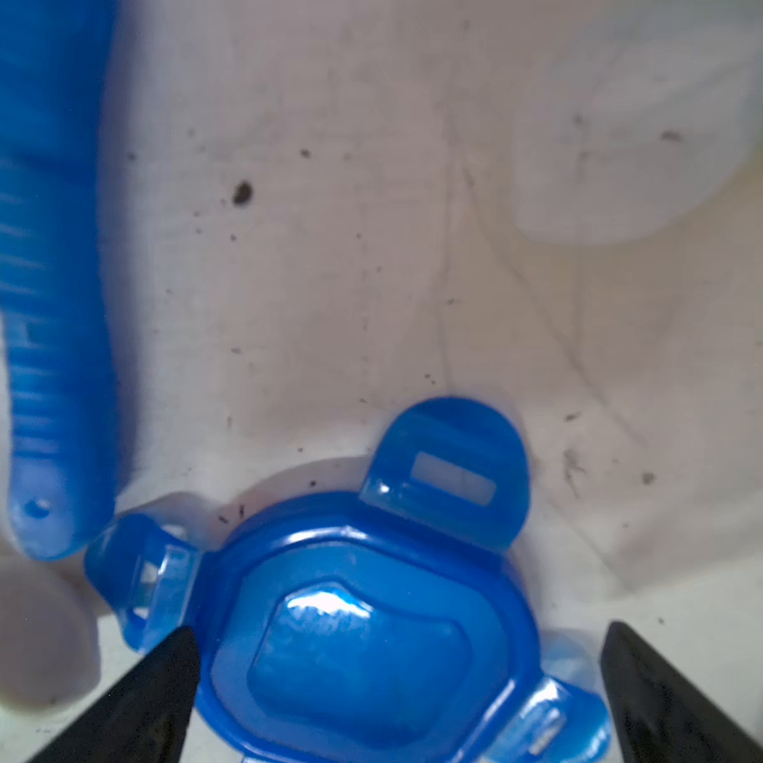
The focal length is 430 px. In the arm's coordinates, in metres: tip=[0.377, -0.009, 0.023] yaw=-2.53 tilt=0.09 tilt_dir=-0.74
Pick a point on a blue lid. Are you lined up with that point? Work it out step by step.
Blue lid: at (355, 610)
Spot straight below the gripper: (400, 613)
Gap right in the image ≈ -0.010 m
Gap up in the image ≈ 0.001 m
Image right, in the arm's axes = (cos(yaw), sin(yaw)) = (cos(-2.53), sin(-2.53)) = (-0.819, -0.574)
Image up, in the arm's axes = (-sin(yaw), cos(yaw)) = (0.574, -0.819)
Move = gap right · image right + gap up · image up = -0.010 · (-0.819, -0.574) + 0.001 · (0.574, -0.819) = (0.009, 0.005) m
Target = tip + move = (0.377, -0.009) + (0.009, 0.005) = (0.386, -0.004) m
Length of the move = √(0.009² + 0.005²) = 0.010 m
Lined up (within 0.02 m)? 0.010 < 0.02, so yes
